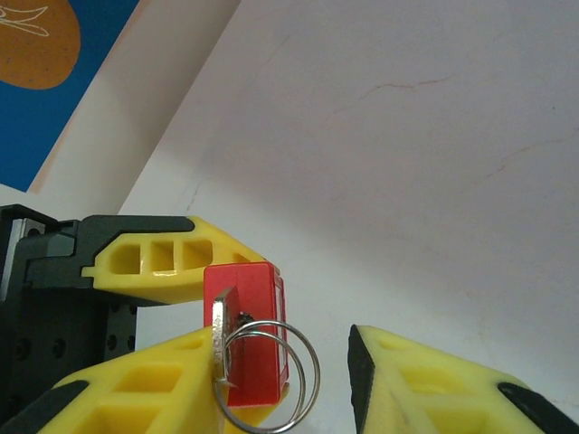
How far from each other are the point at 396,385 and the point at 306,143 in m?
0.358

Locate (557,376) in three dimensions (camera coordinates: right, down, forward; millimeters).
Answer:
(154, 91, 200)

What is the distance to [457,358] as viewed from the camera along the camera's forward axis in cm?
7.2

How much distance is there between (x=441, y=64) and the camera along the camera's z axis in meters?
0.330

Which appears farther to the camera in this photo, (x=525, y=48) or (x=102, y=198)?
(x=102, y=198)

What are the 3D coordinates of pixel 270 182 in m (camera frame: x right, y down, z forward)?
(-0.019, -0.040, 0.413)

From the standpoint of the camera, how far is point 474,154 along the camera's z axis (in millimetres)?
278

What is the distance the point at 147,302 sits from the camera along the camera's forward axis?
156mm

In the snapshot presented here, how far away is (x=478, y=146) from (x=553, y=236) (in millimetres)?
88

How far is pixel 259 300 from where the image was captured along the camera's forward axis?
100 millimetres

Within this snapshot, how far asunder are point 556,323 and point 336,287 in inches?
6.07

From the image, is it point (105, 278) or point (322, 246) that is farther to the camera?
point (322, 246)

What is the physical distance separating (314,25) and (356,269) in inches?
13.92

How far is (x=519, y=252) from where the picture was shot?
23.4 centimetres

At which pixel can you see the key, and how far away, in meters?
[220,339], 0.080 meters

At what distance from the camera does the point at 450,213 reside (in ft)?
0.895

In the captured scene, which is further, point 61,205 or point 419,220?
point 61,205

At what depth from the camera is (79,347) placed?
0.134 metres
